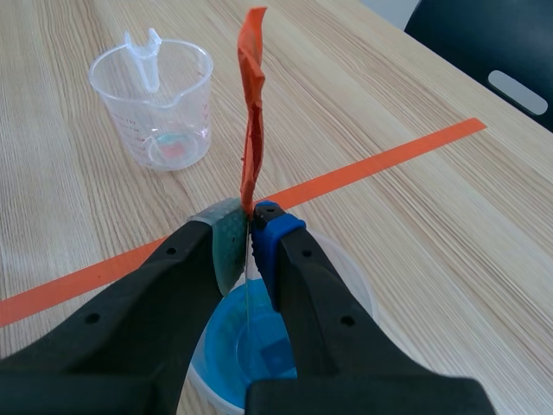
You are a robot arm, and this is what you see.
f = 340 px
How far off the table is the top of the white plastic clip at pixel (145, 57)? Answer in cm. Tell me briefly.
It reaches 8.5 centimetres.
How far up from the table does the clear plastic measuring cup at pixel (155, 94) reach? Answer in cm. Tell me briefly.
It's 8.9 centimetres tall.
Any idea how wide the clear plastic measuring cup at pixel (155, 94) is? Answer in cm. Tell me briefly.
Approximately 8.8 centimetres.
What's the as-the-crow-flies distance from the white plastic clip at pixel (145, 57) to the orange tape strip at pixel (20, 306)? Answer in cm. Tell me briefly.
It comes to 21.7 centimetres.
